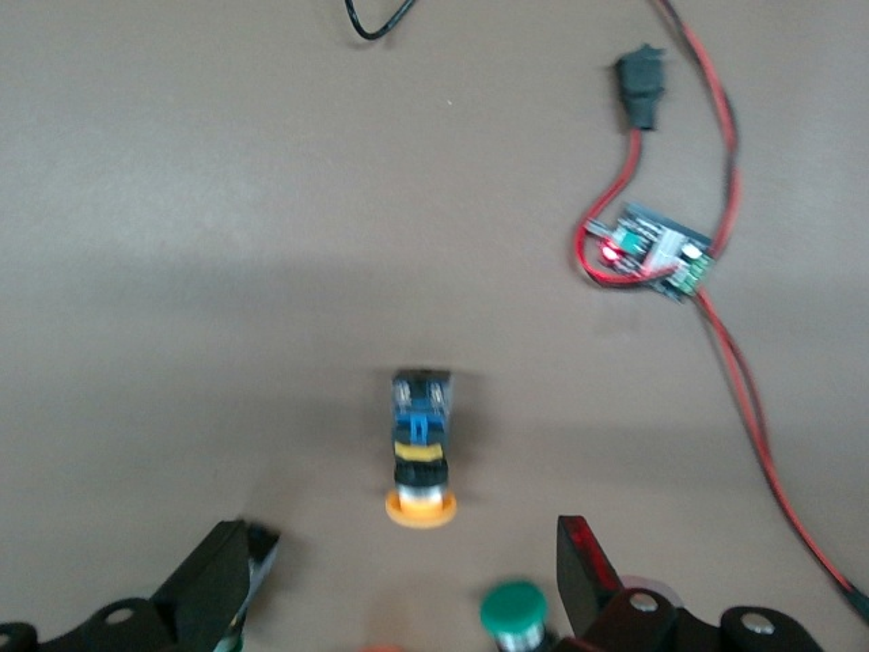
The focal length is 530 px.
To face the small circuit board at (646, 243) head-on, the hand should translate 116 millimetres to the right and 98 millimetres up.
Going by the hand-eye camera, the hand must shift toward the green-capped button at (513, 605) down.
The sideways correction needed to align the end effector with the green-capped button at (513, 605) is 53 millimetres to the right.
The remaining forward travel before the fingers are even with the small circuit board at (646, 243) is 113 millimetres.
The green-capped button at (513, 605) lies ahead of the gripper tips, along the gripper axis, by 123 millimetres.
